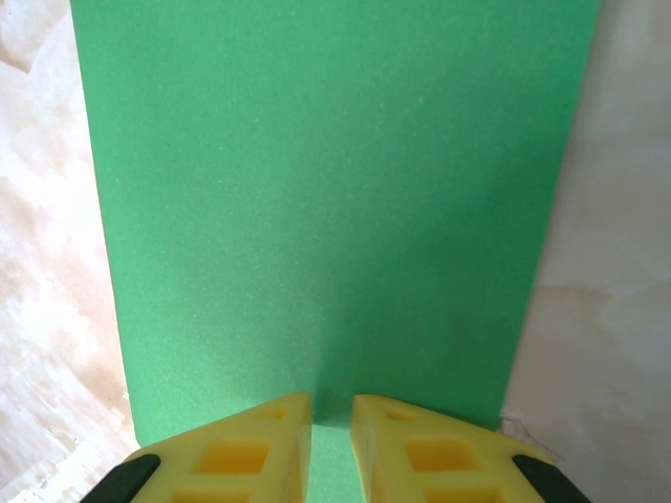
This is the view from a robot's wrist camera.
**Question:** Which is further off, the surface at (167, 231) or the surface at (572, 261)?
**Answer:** The surface at (167, 231)

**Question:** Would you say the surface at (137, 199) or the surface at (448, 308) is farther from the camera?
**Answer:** The surface at (137, 199)

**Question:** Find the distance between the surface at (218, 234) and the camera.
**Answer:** 3.6 inches

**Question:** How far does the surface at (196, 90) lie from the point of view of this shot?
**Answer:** 3.2 inches

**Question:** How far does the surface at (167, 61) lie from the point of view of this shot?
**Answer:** 3.2 inches

